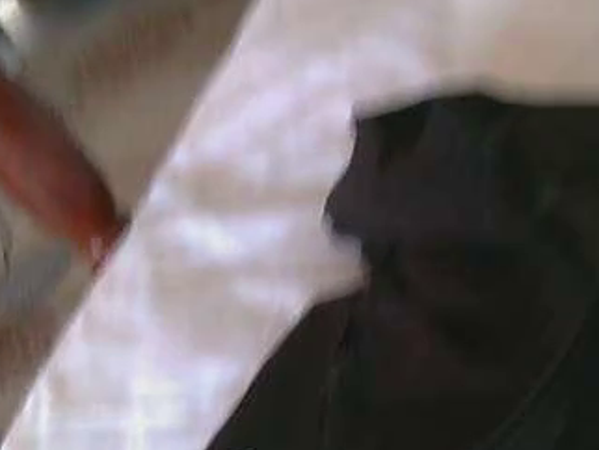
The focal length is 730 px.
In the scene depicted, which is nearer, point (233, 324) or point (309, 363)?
point (309, 363)

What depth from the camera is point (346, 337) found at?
43.8 centimetres

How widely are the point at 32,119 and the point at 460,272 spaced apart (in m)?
0.553

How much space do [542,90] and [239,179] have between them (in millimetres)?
279

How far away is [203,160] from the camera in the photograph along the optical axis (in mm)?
746

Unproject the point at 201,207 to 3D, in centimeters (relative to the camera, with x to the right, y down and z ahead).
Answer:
(-8.6, -1.5, 68.0)

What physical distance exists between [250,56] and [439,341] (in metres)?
0.556

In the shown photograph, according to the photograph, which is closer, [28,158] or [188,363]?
[188,363]

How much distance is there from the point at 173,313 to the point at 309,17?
44.1cm

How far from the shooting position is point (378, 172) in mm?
515

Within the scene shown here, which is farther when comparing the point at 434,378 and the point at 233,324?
the point at 233,324

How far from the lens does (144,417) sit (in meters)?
0.512

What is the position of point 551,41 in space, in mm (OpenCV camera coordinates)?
(217, -158, 621)

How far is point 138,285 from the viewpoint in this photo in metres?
0.637

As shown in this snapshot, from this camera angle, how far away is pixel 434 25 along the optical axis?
2.416ft

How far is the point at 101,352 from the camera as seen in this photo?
1.936ft

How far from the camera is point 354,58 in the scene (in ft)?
2.481
